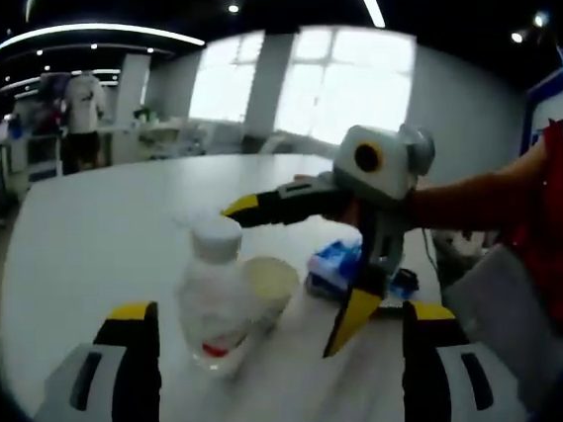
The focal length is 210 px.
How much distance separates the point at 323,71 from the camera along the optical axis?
2351mm

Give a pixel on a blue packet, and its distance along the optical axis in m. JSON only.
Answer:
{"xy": [335, 263], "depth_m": 0.319}

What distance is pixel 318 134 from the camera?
8.697 ft

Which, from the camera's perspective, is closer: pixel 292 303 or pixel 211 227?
pixel 211 227

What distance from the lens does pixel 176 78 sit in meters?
4.01

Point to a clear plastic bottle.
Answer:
[213,295]

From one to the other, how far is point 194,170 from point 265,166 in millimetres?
439

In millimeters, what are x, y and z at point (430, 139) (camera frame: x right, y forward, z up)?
(134, 146, 65)

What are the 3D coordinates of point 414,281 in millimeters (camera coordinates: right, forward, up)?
(267, 344, -139)

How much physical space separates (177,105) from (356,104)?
4.14 m

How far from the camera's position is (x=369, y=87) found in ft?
6.88

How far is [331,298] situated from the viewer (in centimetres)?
31.5

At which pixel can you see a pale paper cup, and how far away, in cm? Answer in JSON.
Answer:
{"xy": [271, 279], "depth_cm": 23.4}

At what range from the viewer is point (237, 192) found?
27.08 inches

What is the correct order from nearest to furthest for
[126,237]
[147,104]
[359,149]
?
[359,149]
[126,237]
[147,104]

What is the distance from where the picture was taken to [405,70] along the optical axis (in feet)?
5.82

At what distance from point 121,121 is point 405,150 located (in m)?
5.77

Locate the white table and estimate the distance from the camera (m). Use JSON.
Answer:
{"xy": [103, 231], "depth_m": 0.319}

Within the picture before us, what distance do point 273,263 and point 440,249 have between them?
184.3 centimetres

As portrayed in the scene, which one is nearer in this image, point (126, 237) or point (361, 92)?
point (126, 237)

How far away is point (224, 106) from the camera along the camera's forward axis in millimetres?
3451
